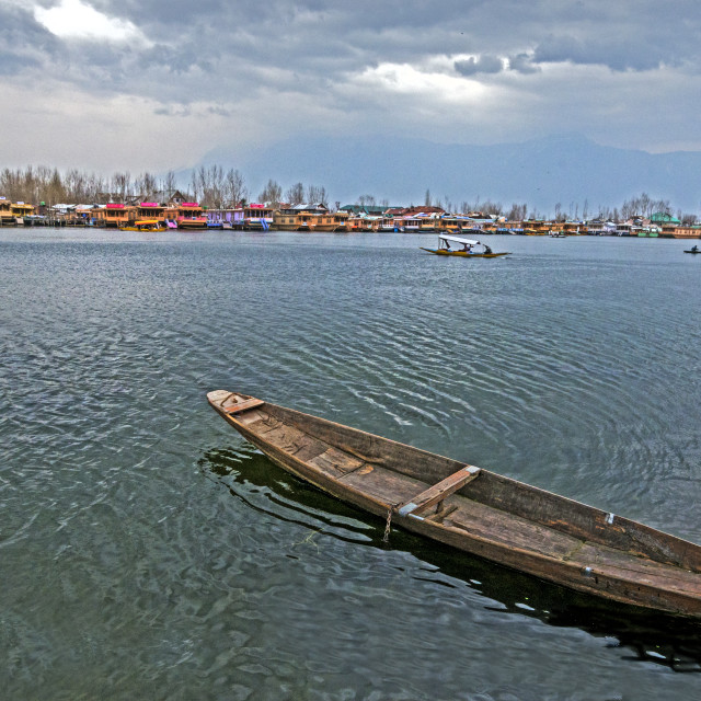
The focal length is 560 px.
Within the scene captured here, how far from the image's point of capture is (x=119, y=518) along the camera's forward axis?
451 inches

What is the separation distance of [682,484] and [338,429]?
27.4 feet

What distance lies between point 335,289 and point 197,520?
35.9 metres

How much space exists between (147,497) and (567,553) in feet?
28.1

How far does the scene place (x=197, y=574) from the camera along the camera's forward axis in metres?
9.87

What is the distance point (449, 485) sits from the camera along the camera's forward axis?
11.1m

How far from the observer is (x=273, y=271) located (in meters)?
60.3

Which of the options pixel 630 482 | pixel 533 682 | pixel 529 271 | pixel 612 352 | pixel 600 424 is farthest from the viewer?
pixel 529 271

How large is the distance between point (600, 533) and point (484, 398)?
9584mm

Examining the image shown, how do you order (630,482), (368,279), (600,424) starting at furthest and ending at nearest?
1. (368,279)
2. (600,424)
3. (630,482)

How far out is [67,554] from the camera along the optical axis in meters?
10.3

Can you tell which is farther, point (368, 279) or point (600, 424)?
point (368, 279)

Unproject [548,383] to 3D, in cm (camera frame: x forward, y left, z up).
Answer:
(2102, -736, -124)

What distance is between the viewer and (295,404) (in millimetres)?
18172

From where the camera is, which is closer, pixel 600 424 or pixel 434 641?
pixel 434 641

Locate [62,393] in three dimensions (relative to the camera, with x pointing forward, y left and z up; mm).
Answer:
(18281, 9311, -1401)

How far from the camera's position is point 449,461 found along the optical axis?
11.9 meters

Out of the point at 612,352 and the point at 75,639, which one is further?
the point at 612,352

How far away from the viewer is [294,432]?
14172 mm

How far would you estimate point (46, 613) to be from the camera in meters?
8.84

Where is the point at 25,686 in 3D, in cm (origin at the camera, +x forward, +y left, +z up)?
(757, 435, -450)

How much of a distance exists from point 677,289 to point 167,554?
5656 centimetres

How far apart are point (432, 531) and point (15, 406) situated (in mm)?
13459
